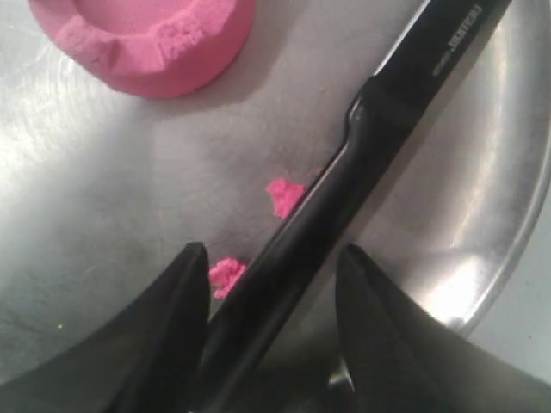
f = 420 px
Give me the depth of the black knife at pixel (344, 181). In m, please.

0.124 metres

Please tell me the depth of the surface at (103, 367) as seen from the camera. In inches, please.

2.6 inches

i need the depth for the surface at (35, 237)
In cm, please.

14.0 centimetres

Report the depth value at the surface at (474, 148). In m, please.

0.142 metres

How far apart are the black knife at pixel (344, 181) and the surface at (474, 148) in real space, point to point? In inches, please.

2.0 inches

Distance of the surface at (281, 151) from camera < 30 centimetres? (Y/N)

Y

